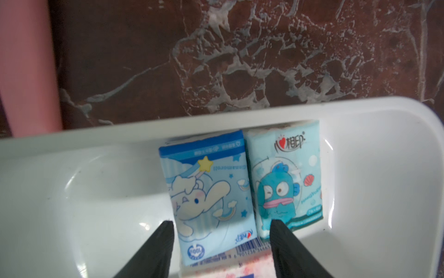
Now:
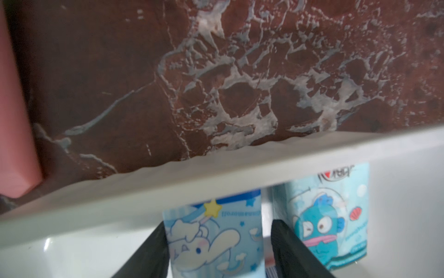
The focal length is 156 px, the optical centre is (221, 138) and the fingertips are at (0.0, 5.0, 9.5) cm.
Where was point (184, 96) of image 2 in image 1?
[193, 77]
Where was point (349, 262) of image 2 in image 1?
[306, 223]
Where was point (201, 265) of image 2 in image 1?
[200, 213]
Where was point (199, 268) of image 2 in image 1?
[198, 216]
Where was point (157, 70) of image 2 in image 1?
[172, 53]
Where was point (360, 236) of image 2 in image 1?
[314, 201]
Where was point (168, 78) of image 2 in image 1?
[180, 60]
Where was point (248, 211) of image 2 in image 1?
[235, 165]
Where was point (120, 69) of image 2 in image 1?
[141, 48]
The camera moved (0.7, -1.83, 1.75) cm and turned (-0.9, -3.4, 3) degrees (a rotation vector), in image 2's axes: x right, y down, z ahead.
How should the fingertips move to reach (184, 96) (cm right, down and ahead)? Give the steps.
Same point in image 1: (193, 77)
Lens distortion: small, but non-square pixels can throw off triangulation
Estimated depth ≈ 9.7 cm
Right of the camera ≈ -2.3 cm
Down from the camera ≈ -2.4 cm
From the fingertips = (right, down, depth) − fingertips = (-2.3, -2.4, 9.7) − (0.0, 5.0, 9.5) = (-2.3, -7.4, 0.2) cm
Between the fingers? no
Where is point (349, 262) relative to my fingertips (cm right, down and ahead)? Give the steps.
Same point in image 1: (306, 223)
Lens distortion: small
Without the rotation = (306, 223) rotated by (0.9, 3.4, -3) degrees = (322, 218)
Disparity in y = 218 − 262 = -44 px
Pixels from centre = 218 − 138 = 80 px
Depth = (focal length × move down − pixels from centre × move ahead) ÷ disparity = (156 × (-1.83) − 80 × 1.75) ÷ (-44) = (-285.48 − 140) ÷ (-44) = -425.48 ÷ (-44) = 9.7 cm
Right of the camera ≈ 7.9 cm
Down from the camera ≈ 7.2 cm
From the fingertips = (right, down, depth) − fingertips = (7.9, 7.2, 9.7) − (0.0, 5.0, 9.5) = (7.9, 2.2, 0.2) cm
Between the fingers? no
